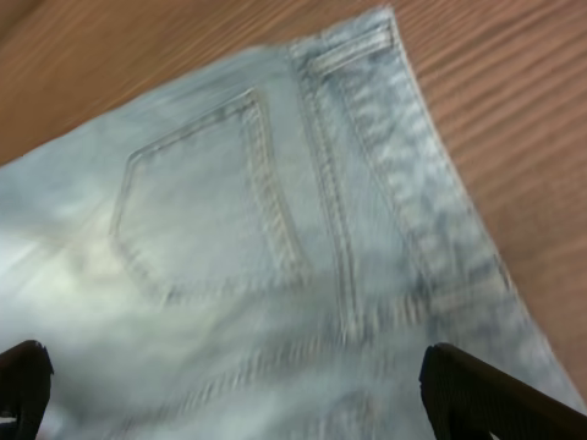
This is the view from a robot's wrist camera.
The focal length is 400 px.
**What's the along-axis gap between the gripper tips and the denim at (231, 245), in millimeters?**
173 millimeters

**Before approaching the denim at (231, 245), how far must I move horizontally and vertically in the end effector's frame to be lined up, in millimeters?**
left by 3 millimeters and down by 61 millimeters

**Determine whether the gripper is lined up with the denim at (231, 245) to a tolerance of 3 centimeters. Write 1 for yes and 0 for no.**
0

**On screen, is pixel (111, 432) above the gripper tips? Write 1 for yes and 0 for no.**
0

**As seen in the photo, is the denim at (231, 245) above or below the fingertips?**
above

